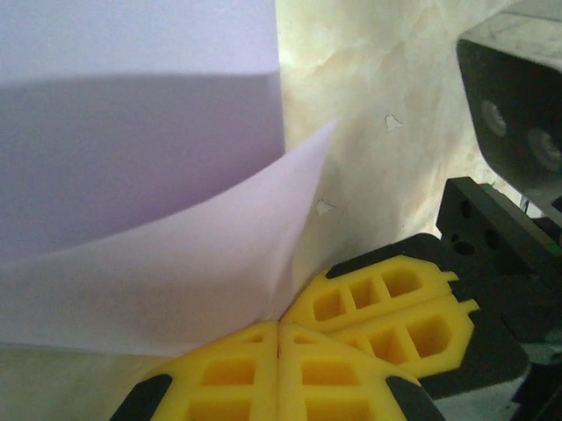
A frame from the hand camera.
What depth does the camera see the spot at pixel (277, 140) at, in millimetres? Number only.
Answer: 95
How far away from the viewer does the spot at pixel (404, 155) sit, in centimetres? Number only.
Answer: 15.9
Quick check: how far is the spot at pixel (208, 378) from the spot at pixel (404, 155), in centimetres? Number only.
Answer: 13.0
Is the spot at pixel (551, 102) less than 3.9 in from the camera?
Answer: Yes
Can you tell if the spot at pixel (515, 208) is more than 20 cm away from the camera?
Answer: No
